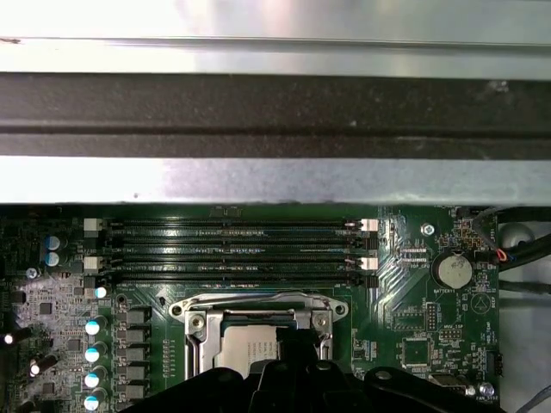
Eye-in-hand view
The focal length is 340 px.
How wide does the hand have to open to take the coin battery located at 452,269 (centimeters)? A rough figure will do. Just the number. 2
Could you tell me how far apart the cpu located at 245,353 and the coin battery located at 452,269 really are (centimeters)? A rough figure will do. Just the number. 13
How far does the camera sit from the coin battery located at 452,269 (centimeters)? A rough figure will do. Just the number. 19
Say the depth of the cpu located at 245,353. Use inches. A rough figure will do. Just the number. 7
